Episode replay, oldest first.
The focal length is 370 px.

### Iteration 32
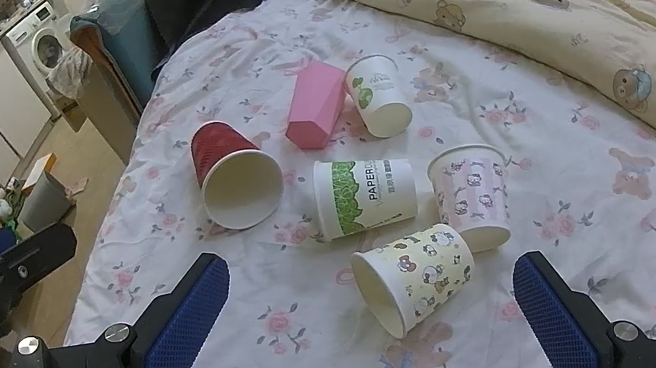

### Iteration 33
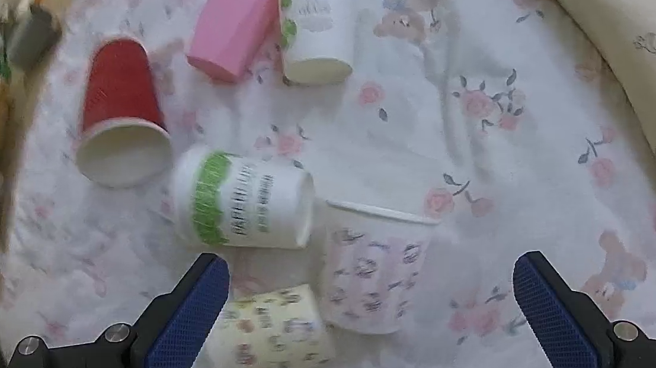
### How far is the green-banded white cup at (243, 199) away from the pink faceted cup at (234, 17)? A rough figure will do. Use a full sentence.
Measured point to point, the green-banded white cup at (243, 199) and the pink faceted cup at (234, 17) are 151 mm apart.

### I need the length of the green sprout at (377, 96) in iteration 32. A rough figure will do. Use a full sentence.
Lengthwise, the green sprout at (377, 96) in iteration 32 comes in at around 101 mm.

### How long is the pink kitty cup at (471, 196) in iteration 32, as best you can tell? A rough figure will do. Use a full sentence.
In real life, the pink kitty cup at (471, 196) in iteration 32 is about 87 mm long.

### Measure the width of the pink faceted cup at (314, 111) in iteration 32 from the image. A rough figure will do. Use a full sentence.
A grasp on the pink faceted cup at (314, 111) in iteration 32 requires a jaw opening of about 60 mm.

